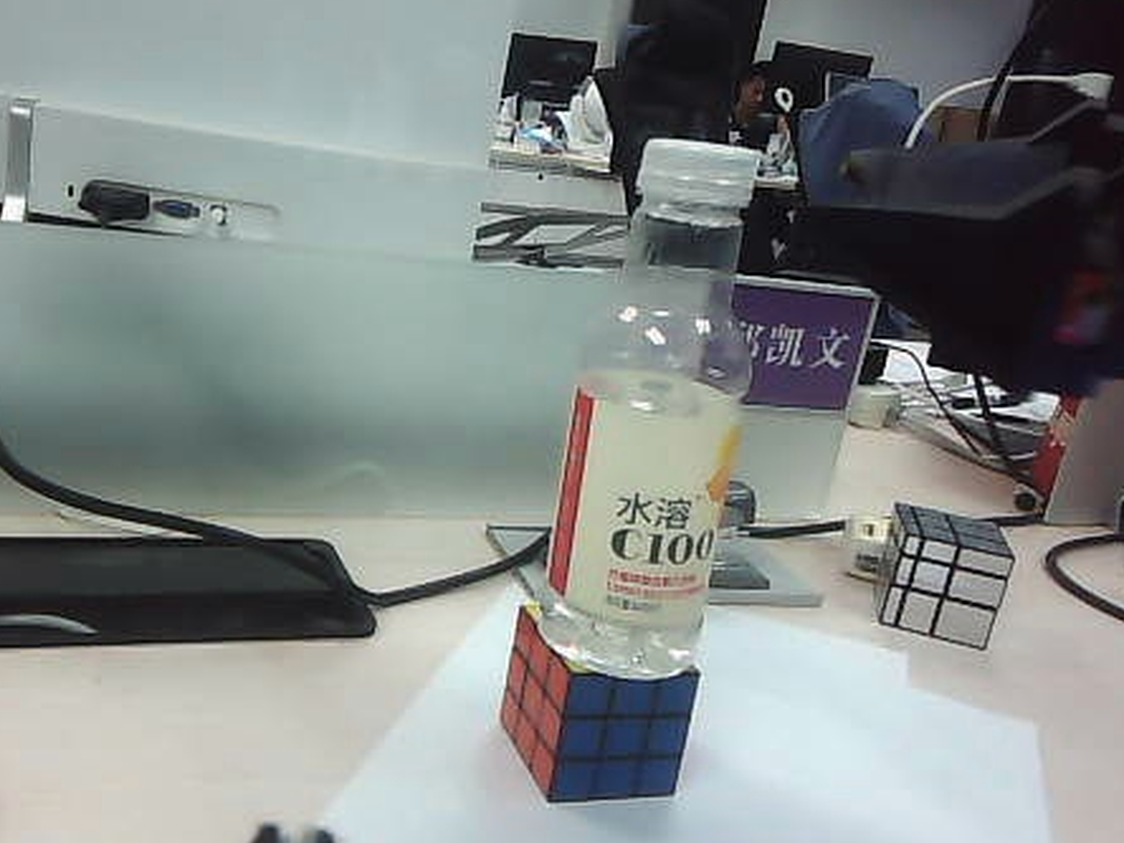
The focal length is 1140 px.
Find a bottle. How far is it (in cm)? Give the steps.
Pixel: (651, 446)
Edges: (610, 674), (706, 144)
Apparent span = √((706 - 610)² + (674 - 144)²) = 539 px
Physical span ≈ 20.4 cm
Depth = focal length · physical span / apparent span = 1140 · 20.4 / 539 = 43.1 cm
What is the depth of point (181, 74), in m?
0.754
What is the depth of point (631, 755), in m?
0.459
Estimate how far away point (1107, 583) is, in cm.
77.0
